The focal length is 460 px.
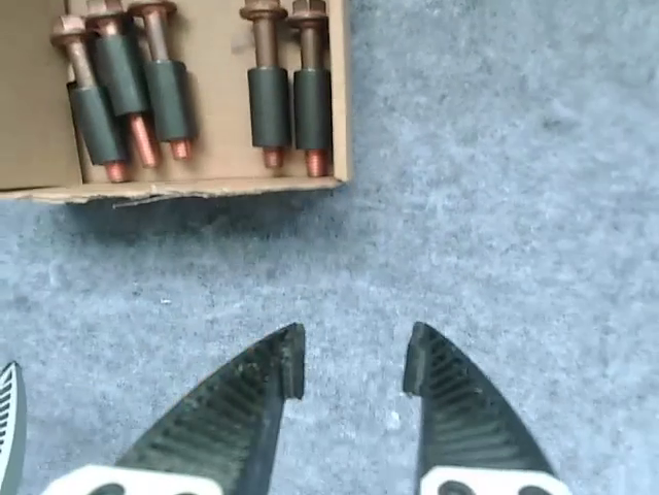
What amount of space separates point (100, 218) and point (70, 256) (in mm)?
27

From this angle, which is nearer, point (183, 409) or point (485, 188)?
point (183, 409)

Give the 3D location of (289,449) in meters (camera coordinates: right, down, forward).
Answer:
(-0.028, 0.110, 0.255)

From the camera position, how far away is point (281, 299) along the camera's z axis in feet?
0.780

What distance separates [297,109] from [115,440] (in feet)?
0.685

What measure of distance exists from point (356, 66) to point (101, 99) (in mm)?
116

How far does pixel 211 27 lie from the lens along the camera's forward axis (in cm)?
21.3

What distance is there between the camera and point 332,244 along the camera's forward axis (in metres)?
0.230

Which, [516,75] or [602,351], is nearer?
[516,75]

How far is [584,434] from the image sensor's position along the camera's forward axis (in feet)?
0.786

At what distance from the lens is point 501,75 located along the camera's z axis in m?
0.209

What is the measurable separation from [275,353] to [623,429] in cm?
21.4

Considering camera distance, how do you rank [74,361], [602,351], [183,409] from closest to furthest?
[183,409]
[602,351]
[74,361]

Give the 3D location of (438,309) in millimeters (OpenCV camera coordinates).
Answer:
(48, 31, 232)

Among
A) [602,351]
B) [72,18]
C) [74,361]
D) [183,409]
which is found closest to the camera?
[183,409]

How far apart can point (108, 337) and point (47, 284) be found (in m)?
0.042

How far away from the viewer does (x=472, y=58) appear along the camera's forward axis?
0.208 metres

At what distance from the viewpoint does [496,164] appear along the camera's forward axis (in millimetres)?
216

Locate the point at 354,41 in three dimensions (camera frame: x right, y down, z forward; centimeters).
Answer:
(0.6, -9.3, 21.2)

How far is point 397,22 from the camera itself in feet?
0.684

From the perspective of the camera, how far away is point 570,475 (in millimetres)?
245

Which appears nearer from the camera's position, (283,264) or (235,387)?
(235,387)

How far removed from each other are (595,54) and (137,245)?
0.768 ft
